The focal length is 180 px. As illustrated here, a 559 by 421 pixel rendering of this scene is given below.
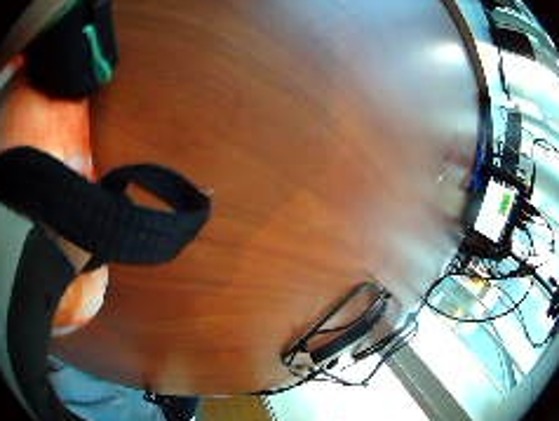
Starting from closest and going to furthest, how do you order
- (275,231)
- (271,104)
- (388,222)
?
(271,104) < (275,231) < (388,222)

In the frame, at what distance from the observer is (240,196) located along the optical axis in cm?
7.2

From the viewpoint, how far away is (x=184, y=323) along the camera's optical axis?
0.09m

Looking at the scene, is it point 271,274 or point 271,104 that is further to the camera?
point 271,274

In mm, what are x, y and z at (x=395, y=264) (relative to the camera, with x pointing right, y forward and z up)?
(129, 171, -60)

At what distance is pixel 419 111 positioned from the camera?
0.09 m

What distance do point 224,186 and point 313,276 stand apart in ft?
0.28

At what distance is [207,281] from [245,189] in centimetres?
5.3

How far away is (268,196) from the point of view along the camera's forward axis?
7.7 centimetres

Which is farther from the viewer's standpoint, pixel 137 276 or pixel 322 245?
pixel 322 245

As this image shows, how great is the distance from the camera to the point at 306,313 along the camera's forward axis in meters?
0.14

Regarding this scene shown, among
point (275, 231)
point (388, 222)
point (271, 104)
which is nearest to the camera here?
point (271, 104)

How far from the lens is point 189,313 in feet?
0.30

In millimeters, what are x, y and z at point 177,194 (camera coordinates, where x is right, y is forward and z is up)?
(-38, 61, 6)

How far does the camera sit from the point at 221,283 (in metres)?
0.09

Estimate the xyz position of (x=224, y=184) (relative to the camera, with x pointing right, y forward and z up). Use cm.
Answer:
(-2.1, 6.7, 1.0)

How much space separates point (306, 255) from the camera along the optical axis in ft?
0.34

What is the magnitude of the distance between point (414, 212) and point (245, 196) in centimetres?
15.3

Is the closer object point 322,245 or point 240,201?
point 240,201

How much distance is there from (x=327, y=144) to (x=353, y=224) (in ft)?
0.18

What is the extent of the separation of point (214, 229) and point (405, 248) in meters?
0.19

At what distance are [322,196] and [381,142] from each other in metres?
0.05

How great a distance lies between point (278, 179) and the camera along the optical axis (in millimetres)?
75
